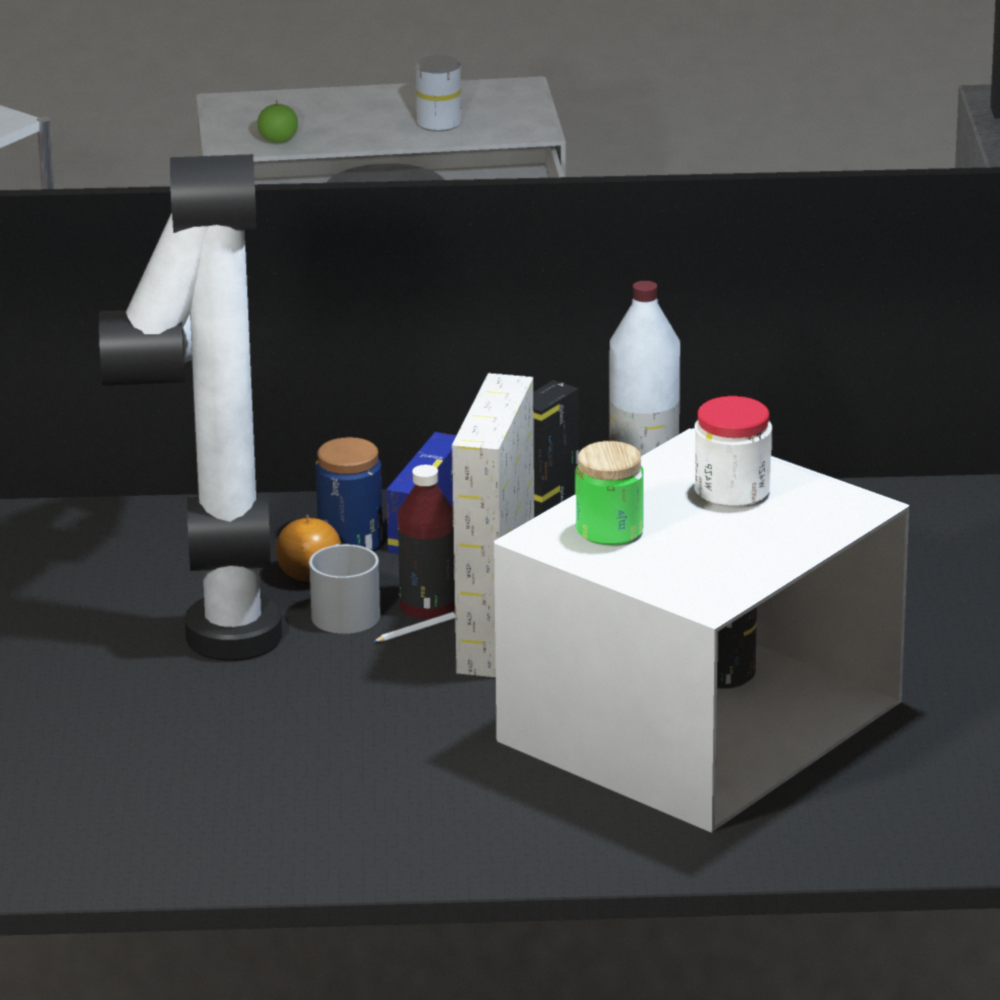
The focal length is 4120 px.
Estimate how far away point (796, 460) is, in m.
5.69
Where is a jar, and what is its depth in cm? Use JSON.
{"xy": [732, 452], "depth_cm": 467.5}
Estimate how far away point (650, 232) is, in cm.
552.2
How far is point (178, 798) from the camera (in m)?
4.66
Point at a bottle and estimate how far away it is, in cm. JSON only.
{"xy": [644, 374], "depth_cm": 513.9}
